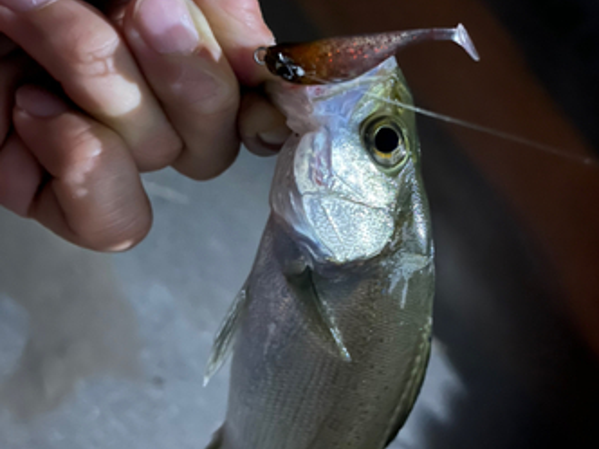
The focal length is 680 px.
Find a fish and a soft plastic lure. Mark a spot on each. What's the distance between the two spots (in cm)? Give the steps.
Fish: at (320, 318), depth ≈ 23.2 cm
Soft plastic lure: at (350, 54), depth ≈ 17.9 cm
Difference in the image plane ≈ 7.7 cm
Depth difference = 23.2 - 17.9 = 5.3 cm
Straight-line distance = √(difference in the image plane² + depth difference²) = √(7.7² + 5.3²) = 9.3 cm
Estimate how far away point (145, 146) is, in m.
0.241
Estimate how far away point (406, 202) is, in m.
0.226
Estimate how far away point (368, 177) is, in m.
0.215
